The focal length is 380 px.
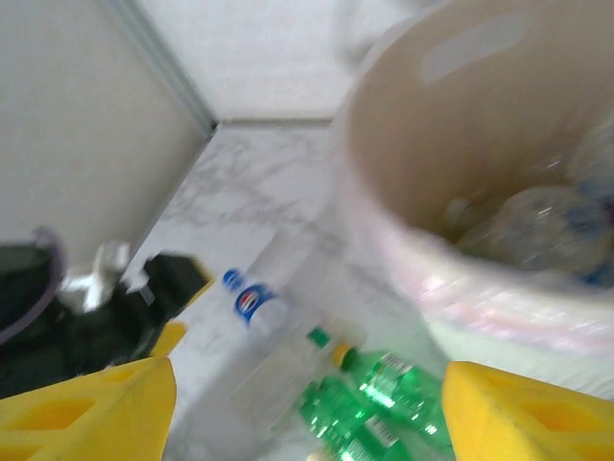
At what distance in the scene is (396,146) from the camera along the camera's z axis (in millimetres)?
306

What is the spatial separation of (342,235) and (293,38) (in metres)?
0.34

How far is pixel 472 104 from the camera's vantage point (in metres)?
0.33

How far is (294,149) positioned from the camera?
2.359ft

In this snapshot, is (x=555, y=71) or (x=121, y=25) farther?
(x=121, y=25)

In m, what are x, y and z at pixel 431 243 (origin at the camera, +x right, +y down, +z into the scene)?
(0.055, 0.004, 0.167)

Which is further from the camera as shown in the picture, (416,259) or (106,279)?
(106,279)

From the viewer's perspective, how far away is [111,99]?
707 millimetres

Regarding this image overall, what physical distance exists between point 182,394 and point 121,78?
23.05 inches

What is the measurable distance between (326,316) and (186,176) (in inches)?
18.24

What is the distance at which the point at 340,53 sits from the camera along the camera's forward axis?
0.61 m

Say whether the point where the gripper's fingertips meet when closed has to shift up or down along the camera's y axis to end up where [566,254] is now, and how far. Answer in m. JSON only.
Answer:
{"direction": "up", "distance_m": 0.024}

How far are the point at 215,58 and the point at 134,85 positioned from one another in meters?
0.17

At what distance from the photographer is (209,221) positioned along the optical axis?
691mm

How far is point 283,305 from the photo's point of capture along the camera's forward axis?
49.9 centimetres

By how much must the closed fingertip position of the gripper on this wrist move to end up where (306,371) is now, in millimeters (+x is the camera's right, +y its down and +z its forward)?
(-1, 120, 336)

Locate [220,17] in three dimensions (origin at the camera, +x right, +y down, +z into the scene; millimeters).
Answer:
(-148, -368, 639)

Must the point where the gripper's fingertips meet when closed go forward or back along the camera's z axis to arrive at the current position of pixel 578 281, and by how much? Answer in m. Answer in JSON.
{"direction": "forward", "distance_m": 0.053}

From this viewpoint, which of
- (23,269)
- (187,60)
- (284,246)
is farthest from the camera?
(187,60)

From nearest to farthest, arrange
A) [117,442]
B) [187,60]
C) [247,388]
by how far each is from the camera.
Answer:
[117,442] < [247,388] < [187,60]

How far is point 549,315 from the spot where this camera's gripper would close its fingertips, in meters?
0.11

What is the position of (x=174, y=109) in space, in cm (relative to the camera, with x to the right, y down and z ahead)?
(-29.5, -27.5, 83.6)

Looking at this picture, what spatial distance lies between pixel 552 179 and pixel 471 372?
1.253 ft

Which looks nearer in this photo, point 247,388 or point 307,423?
point 307,423

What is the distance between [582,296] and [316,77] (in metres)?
0.61

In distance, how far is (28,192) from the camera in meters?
0.60

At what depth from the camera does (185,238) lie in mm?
688
